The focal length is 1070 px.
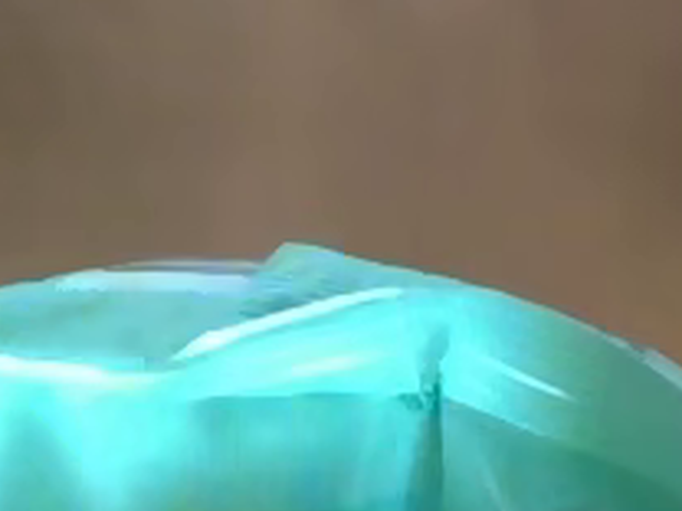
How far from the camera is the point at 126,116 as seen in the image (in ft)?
1.285

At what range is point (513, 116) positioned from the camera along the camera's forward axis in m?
0.398

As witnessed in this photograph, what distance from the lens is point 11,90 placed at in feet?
1.283

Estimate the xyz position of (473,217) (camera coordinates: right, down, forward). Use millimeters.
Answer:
(50, -14, 393)

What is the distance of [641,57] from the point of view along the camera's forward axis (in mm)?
402

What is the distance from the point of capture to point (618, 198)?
396mm

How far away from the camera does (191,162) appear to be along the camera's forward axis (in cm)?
39.1

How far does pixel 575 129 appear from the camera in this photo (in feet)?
1.305

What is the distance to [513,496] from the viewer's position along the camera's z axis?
74 millimetres

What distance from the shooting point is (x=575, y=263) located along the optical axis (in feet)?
1.287

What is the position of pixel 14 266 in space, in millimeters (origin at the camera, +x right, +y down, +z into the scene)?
(-115, 3, 384)

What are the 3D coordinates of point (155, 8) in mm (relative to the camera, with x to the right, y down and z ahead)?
(-69, -93, 397)
